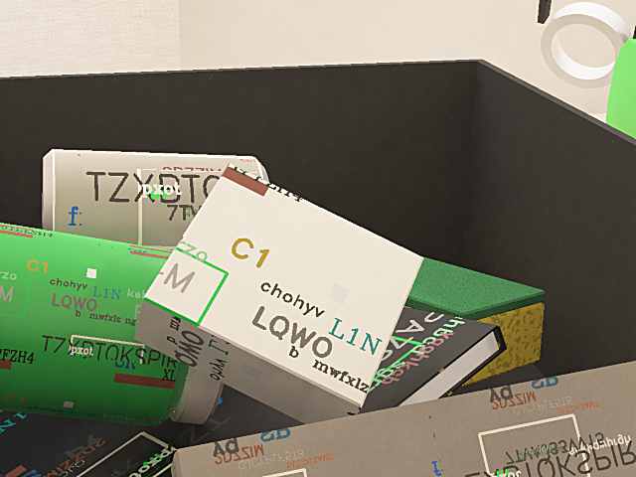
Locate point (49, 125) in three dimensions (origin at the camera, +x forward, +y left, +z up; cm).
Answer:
(61.2, 16.9, 7.1)

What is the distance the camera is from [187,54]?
3327mm

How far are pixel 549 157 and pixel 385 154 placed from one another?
0.14m

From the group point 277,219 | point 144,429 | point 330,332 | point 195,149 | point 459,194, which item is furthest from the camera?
point 459,194

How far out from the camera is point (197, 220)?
35.8cm

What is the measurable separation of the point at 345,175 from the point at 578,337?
202 millimetres

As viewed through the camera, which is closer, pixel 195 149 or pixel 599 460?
pixel 599 460

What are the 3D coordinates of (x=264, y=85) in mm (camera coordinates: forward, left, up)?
(636, 35, 100)

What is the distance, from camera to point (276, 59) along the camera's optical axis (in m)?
3.37

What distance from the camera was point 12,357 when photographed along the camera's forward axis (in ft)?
1.15

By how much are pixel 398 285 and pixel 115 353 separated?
0.354 feet

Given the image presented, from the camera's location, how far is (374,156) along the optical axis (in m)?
0.67

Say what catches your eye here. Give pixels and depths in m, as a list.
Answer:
- box (278,299): 0.347 m

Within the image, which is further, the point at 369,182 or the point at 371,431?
the point at 369,182

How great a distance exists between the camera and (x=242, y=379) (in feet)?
1.14

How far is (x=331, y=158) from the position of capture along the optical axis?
66.7 cm

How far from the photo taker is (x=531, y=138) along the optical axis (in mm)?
595
